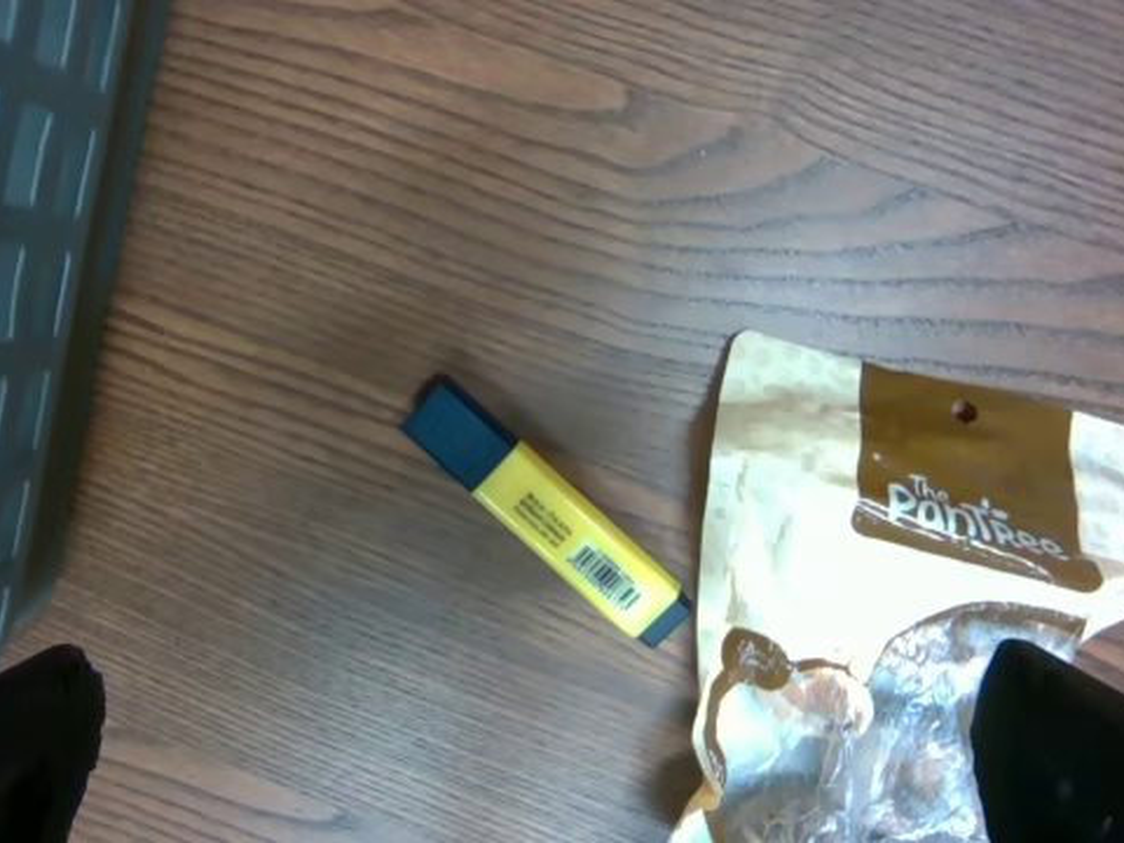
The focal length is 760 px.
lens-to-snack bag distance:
23 centimetres
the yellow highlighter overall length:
12 centimetres
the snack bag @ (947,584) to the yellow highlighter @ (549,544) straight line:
12 centimetres
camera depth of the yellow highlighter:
25 centimetres
